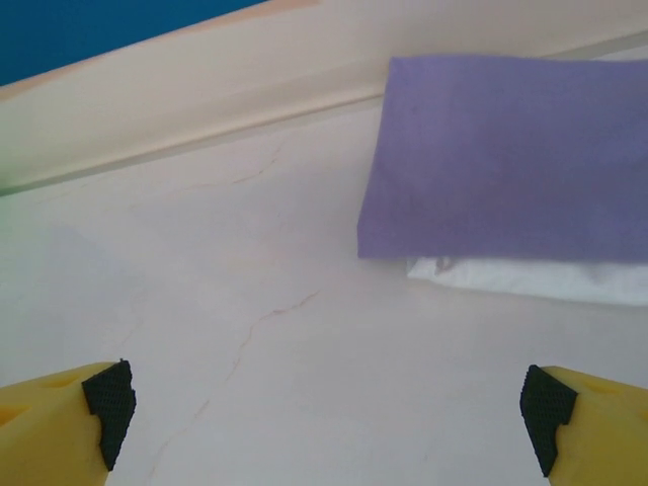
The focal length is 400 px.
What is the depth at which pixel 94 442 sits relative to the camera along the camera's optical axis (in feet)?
0.266

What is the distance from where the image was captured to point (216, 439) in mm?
316

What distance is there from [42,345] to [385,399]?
362mm

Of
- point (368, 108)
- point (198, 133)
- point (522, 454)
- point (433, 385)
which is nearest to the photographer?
point (522, 454)

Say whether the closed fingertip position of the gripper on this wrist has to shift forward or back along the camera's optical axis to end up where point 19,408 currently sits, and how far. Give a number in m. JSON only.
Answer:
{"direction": "back", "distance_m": 0.023}

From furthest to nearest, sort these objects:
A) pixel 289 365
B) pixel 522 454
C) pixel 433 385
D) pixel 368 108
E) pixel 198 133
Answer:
pixel 198 133 → pixel 368 108 → pixel 289 365 → pixel 433 385 → pixel 522 454

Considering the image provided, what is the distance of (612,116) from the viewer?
1.037ft

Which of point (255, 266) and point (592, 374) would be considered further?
point (255, 266)

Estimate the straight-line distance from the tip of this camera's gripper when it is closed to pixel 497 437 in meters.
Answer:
0.229

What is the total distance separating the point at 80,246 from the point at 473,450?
46.4 centimetres

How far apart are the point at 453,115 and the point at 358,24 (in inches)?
5.47

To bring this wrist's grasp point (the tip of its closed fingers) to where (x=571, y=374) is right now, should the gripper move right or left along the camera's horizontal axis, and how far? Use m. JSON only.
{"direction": "right", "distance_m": 0.053}

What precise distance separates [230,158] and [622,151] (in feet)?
1.252

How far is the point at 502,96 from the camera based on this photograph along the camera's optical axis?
352 mm

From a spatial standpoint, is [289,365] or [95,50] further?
[95,50]

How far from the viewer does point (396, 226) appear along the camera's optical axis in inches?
12.75

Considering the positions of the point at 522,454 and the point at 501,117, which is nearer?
the point at 522,454

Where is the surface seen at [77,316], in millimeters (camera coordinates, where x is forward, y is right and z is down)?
(420, -261, 78)

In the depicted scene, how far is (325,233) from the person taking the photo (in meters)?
0.384

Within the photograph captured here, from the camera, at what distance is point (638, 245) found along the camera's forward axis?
259 mm

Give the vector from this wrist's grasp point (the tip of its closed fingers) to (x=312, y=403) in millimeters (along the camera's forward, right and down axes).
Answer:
(216, -9, 92)

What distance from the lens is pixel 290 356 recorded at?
33.4 cm

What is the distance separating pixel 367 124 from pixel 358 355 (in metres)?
0.253

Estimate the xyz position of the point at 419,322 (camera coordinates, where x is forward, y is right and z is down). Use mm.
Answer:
(317, 78, 63)

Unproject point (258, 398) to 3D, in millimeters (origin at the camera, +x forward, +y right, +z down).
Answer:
(324, -52, 127)

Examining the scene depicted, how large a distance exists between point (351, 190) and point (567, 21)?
28.0cm

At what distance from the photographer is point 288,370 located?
0.328 meters
